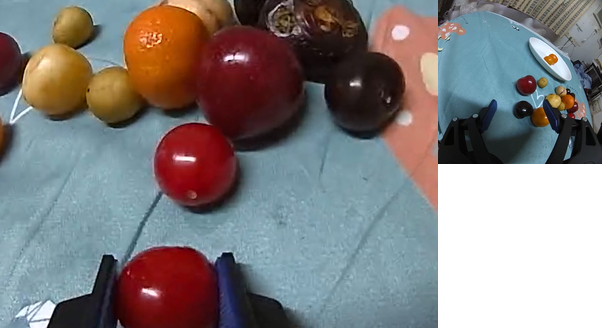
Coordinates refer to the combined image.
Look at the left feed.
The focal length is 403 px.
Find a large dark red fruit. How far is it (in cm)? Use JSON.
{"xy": [251, 82], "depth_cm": 13.0}
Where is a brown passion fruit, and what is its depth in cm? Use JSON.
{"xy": [313, 17], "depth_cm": 14.4}
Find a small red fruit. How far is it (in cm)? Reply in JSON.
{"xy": [168, 307], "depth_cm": 10.3}
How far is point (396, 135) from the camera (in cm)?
12.7
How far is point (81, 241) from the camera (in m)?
0.15
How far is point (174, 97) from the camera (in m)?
0.16
